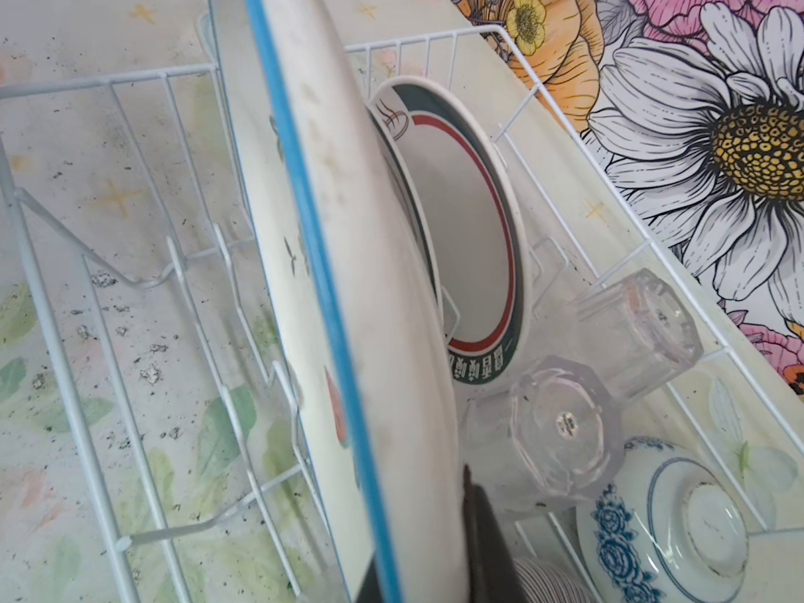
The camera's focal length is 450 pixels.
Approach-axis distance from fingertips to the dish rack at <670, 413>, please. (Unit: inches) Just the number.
9.1

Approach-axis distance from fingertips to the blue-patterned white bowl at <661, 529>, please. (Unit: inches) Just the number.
4.1

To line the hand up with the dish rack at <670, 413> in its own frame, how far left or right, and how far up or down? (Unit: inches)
right by 8.2, then down by 8.1

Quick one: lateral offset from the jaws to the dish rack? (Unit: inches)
right by 8.2

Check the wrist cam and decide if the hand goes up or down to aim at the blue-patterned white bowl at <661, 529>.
down

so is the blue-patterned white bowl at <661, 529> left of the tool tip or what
no

